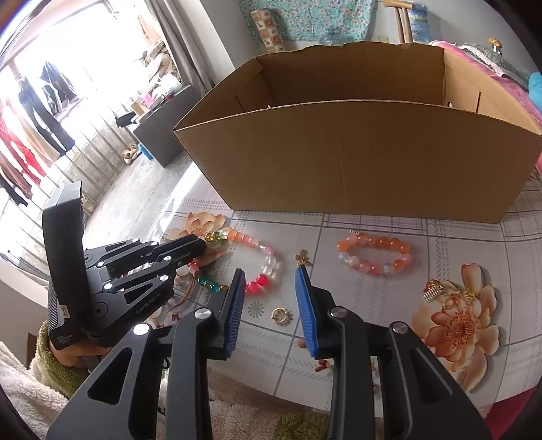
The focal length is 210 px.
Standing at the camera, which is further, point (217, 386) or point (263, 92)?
point (263, 92)

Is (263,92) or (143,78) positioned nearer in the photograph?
(263,92)

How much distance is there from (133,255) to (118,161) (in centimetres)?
244.9

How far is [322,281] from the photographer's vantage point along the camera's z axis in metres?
0.158

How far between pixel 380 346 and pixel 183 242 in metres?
0.193

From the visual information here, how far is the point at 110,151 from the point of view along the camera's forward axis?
175.2 centimetres

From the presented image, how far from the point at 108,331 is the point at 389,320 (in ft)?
0.637

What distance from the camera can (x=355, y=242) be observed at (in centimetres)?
16.0

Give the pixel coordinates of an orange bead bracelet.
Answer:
[374,257]

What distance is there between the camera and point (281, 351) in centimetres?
13.7

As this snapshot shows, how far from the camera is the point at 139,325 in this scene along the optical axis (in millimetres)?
65

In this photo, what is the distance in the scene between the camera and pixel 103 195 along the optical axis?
1.784m

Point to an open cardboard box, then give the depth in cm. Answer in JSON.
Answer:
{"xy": [356, 162], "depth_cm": 12.5}

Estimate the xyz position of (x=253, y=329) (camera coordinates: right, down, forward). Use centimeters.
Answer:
(-1.3, 8.6, 15.4)

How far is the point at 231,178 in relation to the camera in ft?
0.590

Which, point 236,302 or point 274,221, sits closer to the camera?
point 236,302

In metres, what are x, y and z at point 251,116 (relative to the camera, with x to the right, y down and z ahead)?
(-0.010, -0.065, 0.115)

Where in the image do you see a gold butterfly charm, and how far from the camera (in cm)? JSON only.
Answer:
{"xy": [302, 259], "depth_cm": 17.5}

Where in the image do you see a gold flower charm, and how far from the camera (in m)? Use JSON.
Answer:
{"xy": [281, 316], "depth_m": 0.153}

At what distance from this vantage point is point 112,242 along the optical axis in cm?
117.8

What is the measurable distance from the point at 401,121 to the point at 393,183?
55 millimetres
